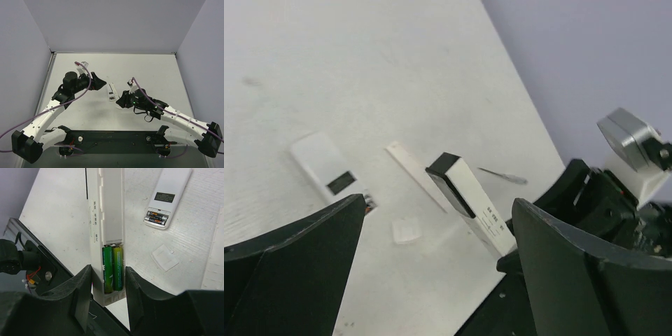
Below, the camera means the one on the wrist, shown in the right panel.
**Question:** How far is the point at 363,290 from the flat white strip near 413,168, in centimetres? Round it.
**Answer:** Around 19 cm.

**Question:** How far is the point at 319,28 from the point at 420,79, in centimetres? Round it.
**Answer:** Around 18 cm.

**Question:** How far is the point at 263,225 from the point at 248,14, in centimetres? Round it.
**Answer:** Around 28 cm.

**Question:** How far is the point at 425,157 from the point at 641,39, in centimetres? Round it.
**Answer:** Around 53 cm.

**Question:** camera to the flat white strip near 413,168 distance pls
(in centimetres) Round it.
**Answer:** Around 45 cm.

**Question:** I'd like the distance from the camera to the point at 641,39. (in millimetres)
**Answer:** Around 585 mm.

